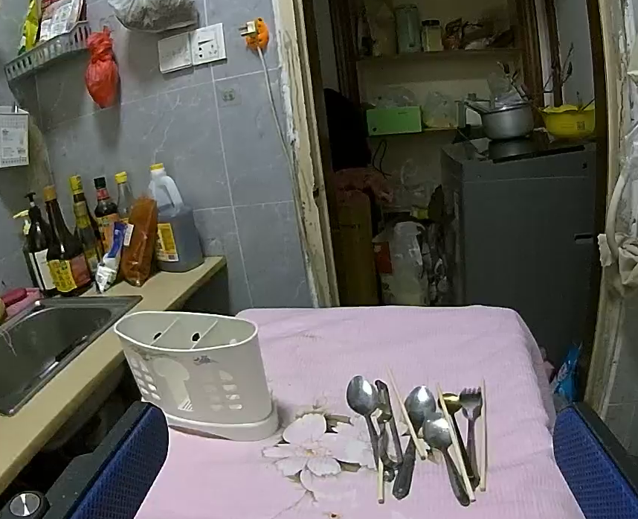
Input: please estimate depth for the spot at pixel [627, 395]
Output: Around 0.971 m.
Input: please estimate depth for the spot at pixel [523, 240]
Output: Around 1.276 m.
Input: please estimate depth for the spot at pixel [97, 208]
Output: Around 1.075 m.
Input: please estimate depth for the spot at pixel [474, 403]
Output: Around 0.478 m.
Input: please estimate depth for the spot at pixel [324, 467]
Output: Around 0.423 m.
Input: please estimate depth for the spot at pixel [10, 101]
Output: Around 0.974 m.
